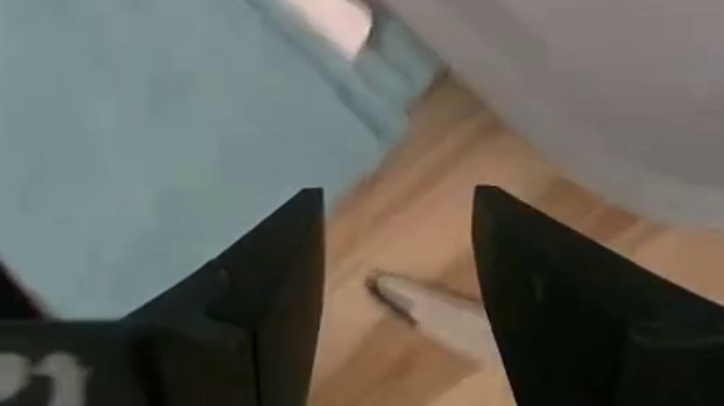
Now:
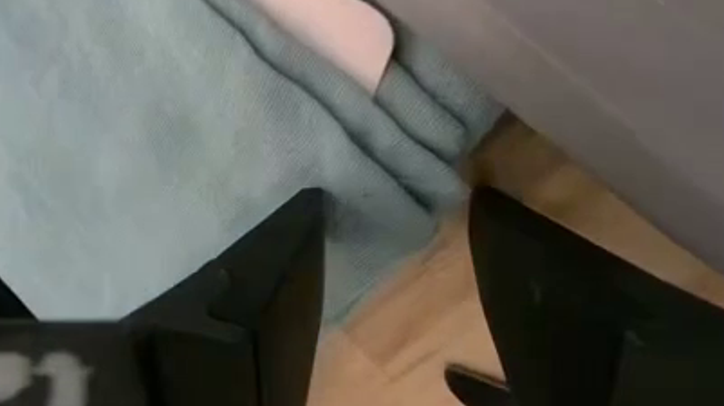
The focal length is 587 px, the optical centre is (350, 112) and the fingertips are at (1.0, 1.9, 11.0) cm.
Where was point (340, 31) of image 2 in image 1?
[332, 15]
